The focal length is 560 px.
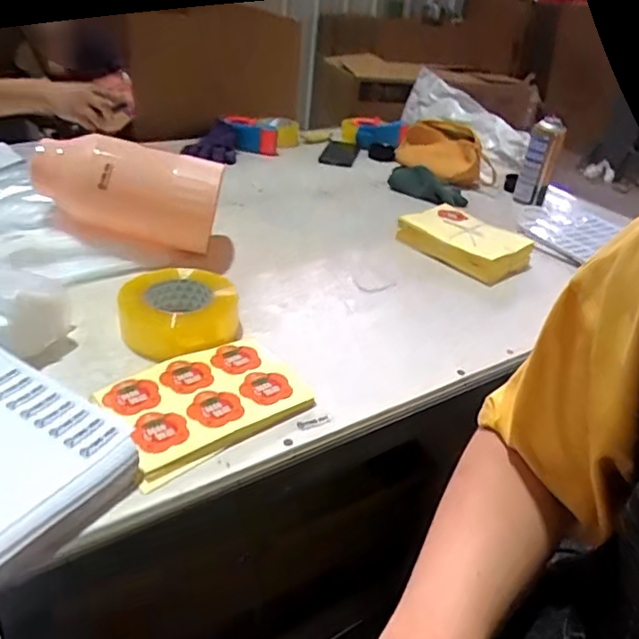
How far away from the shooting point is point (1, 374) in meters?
0.54

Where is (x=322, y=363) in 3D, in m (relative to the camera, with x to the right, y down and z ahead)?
(0.004, 0.052, 0.664)

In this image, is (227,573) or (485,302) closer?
(227,573)

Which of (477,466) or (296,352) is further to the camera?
(296,352)

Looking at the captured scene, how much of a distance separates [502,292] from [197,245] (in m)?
0.49

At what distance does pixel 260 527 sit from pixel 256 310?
276 mm

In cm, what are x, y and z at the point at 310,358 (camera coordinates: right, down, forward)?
(-1.1, 4.6, 66.2)

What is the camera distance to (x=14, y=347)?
0.59 meters

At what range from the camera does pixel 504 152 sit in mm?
1485

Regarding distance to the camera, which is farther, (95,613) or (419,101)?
(419,101)

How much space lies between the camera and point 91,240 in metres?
0.85

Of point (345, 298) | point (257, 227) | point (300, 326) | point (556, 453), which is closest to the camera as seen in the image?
point (556, 453)

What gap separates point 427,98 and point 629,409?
65.69 inches

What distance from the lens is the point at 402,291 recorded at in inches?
32.19

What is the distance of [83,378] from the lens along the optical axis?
60.0 centimetres

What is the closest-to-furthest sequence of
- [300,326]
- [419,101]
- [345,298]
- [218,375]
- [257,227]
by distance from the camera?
[218,375], [300,326], [345,298], [257,227], [419,101]

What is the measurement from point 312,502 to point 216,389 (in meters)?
0.25

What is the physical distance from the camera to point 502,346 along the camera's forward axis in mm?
829

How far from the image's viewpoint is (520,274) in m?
0.90

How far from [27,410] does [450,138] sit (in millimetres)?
1038

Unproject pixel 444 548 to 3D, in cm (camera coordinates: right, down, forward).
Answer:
(8.2, 15.0, 36.9)

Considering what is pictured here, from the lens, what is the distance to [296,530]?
762 millimetres

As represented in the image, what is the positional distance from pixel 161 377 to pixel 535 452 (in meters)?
0.38
